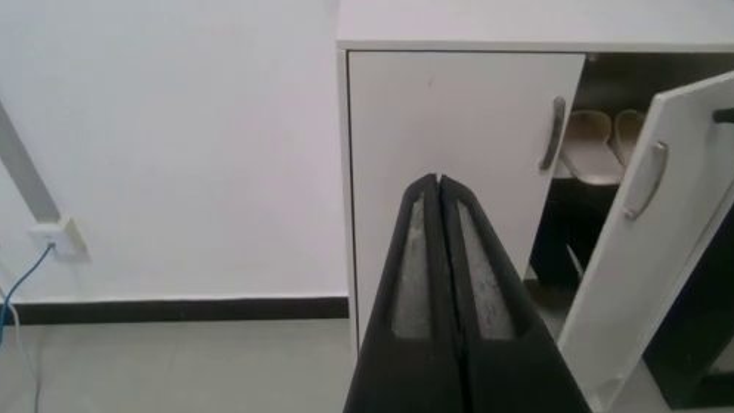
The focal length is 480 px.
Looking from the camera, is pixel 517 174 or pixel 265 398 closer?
pixel 517 174

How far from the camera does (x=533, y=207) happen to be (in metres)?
0.552

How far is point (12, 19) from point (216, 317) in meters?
0.624

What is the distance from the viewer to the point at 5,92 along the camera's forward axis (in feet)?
2.414

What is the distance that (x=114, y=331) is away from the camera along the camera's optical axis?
3.416 ft

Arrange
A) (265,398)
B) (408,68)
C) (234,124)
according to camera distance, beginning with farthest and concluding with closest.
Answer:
(265,398), (234,124), (408,68)

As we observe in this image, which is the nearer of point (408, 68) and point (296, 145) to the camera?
point (408, 68)

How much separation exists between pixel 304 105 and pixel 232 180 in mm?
193

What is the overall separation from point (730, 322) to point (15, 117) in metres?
1.128

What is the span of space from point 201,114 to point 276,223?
23.7cm

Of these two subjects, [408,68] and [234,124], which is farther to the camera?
[234,124]

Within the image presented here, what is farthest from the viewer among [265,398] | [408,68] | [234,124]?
[265,398]

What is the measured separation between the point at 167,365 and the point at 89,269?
0.239 metres

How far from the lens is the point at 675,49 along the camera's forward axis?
0.429m

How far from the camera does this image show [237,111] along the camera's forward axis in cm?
75.6

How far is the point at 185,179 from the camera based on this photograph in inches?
32.82

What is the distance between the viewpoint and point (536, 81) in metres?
0.455

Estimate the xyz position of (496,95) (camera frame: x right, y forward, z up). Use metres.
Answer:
(0.126, 0.462, 0.107)

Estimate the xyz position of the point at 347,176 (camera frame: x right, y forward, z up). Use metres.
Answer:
(-0.019, 0.506, 0.031)

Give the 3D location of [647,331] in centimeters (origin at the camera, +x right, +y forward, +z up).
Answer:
(42.4, 70.1, -18.9)

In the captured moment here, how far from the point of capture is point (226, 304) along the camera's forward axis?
1.017 m

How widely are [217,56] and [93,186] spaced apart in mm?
333

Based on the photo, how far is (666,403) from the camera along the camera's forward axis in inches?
35.35
